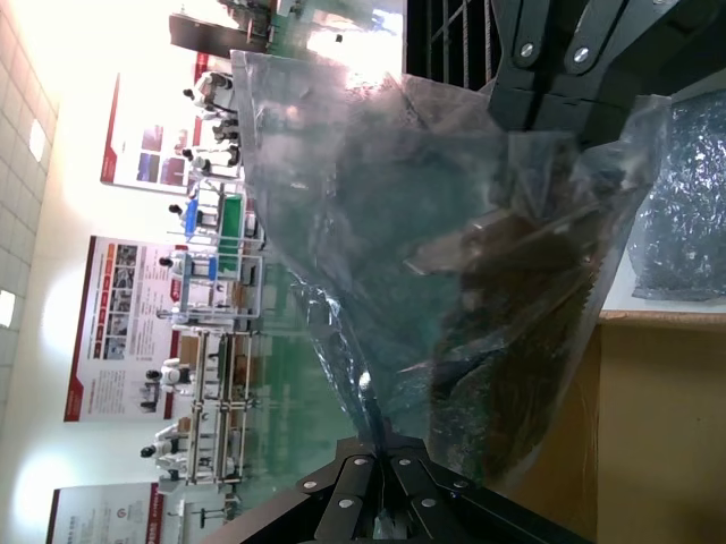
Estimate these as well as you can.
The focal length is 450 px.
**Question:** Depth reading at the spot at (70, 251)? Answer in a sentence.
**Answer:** The spot at (70, 251) has a depth from the camera of 18.4 feet.

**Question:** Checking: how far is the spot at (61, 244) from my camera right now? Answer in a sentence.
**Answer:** From the viewpoint of this photo, the spot at (61, 244) is 18.4 feet away.

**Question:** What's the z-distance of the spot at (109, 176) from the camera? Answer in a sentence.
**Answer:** The range from the camera to the spot at (109, 176) is 18.9 feet.

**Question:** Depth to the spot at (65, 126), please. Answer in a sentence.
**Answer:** From the lens, the spot at (65, 126) is about 18.8 feet away.

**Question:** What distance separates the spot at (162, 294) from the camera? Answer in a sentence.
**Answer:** The z-distance from the camera to the spot at (162, 294) is 19.6 feet.

